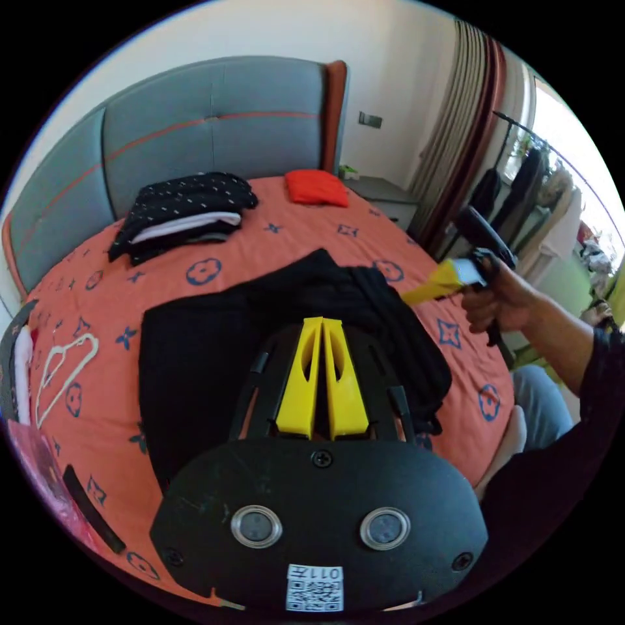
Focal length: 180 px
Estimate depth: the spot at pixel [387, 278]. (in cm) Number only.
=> 32.0
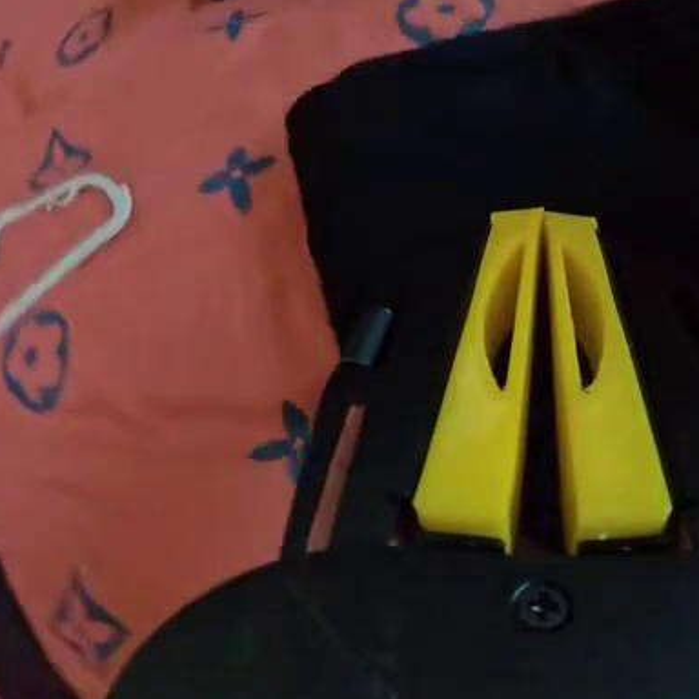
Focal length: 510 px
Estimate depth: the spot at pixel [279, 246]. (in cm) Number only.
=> 26.9
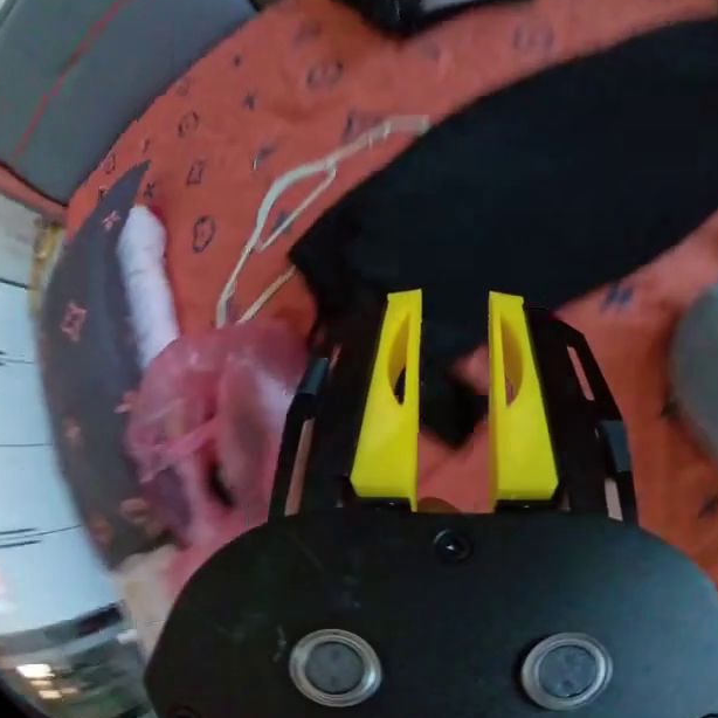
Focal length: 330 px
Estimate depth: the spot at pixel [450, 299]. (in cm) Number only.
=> 29.6
